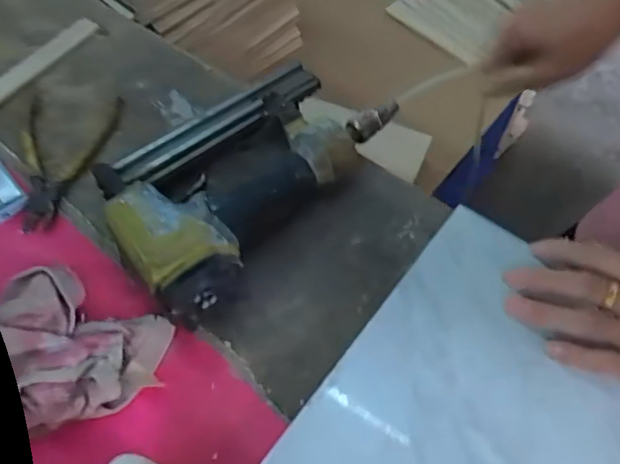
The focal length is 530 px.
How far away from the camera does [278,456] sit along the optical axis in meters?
0.329

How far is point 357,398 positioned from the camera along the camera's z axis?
0.348 metres

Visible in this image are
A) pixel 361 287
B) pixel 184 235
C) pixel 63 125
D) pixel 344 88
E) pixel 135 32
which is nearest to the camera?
pixel 184 235

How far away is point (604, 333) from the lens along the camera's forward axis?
34.7cm

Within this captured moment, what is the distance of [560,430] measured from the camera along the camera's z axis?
33.4 cm

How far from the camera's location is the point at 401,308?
37.4 cm

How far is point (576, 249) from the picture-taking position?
385 millimetres

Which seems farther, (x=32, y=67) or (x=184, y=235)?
(x=32, y=67)

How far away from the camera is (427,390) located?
35.0 centimetres

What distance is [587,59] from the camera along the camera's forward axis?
422mm

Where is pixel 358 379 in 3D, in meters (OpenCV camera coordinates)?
(0.033, 0.099, 0.354)

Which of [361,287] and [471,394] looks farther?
[361,287]

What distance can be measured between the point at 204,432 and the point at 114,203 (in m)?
0.171

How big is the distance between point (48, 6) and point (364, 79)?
613mm

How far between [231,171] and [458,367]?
0.758ft

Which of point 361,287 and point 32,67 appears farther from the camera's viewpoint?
point 32,67

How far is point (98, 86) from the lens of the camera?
50.1 centimetres

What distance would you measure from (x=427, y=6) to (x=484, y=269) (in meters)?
0.769

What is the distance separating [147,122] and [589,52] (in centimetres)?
38.2

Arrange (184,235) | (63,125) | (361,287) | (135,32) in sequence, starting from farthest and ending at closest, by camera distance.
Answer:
(135,32)
(63,125)
(361,287)
(184,235)

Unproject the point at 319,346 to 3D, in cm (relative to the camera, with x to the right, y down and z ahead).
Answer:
(0.7, 8.3, 38.2)

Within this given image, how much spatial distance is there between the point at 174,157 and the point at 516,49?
299mm

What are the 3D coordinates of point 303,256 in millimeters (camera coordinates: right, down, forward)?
(-5, 19, 407)
